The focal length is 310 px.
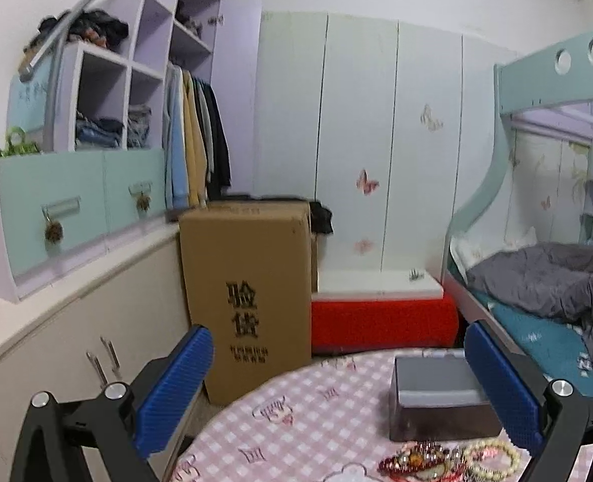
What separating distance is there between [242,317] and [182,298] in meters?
0.232

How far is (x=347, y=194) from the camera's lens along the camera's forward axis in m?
1.632

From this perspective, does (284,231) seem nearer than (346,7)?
Yes

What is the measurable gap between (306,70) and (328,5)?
0.436 meters

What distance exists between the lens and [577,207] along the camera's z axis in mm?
1471

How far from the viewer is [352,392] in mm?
386

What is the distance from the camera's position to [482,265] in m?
1.333

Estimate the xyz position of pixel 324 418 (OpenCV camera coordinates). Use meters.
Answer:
(0.029, 0.222, 0.342)

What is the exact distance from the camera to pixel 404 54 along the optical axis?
4.591 ft

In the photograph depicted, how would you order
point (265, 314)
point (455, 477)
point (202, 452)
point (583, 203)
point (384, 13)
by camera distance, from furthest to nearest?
point (583, 203), point (384, 13), point (265, 314), point (202, 452), point (455, 477)

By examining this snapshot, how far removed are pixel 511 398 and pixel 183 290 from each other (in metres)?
1.125

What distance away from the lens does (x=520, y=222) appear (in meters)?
1.554

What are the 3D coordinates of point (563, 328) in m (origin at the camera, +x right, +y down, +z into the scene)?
(1.030, 0.359, 0.849)

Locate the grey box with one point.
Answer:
(437,399)

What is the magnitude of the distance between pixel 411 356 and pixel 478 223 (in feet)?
5.073

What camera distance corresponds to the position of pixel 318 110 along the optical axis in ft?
5.003

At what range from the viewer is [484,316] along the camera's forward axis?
3.766 feet
